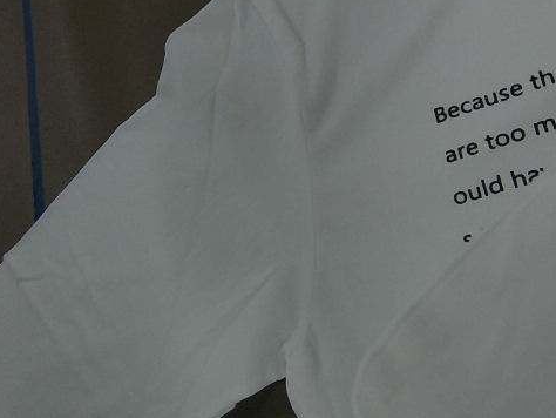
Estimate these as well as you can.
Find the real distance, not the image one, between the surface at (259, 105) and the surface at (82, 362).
Around 0.210 m, point to point.
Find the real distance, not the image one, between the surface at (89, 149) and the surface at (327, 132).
Around 0.190 m, point to point.
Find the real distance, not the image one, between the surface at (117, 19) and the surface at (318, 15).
Around 0.168 m, point to point.
